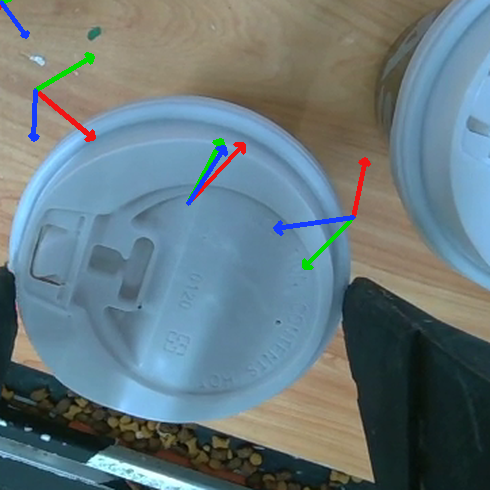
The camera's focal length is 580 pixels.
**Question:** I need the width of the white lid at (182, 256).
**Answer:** 3.3 in wide.

